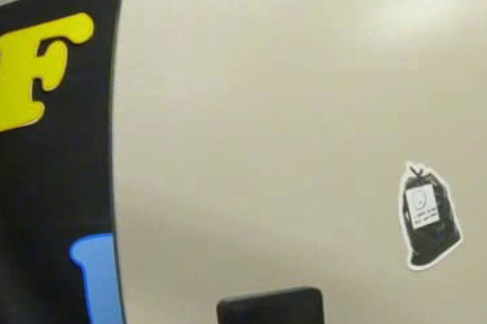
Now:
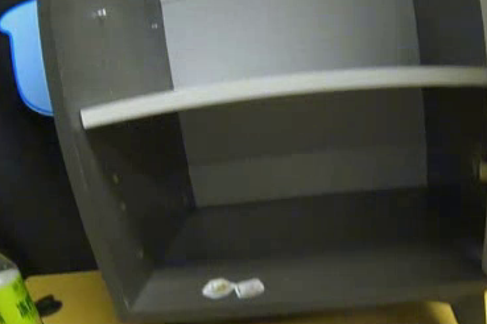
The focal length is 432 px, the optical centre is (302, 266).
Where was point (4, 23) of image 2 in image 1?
[76, 252]
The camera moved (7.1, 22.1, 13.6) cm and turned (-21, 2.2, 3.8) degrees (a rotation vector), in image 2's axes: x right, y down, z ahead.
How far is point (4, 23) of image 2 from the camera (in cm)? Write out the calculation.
In image 1: (76, 252)
Lens distortion: too large to triangulate
Depth by eye ≈ 47.9 cm
